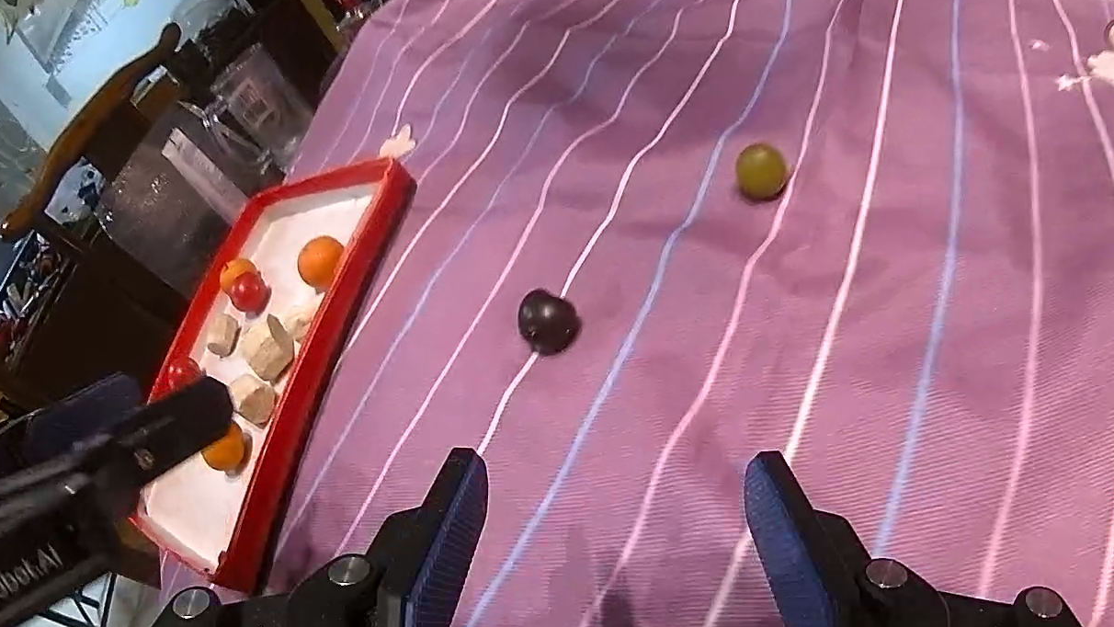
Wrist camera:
> If the green fruit near x=761, y=170 were pushed sideways until it fit snugly against the dark fruit near x=547, y=320, which way would it travel in the photo, left or right?
Left
> Would sliding the pale chunk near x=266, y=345 a little rightward in the image bring it nearer to the green fruit near x=761, y=170?
Yes
> The arm nudges the dark fruit near x=547, y=320 directly toward the pale chunk. In which image direction does the dark fruit near x=547, y=320 move, right or left?
Left
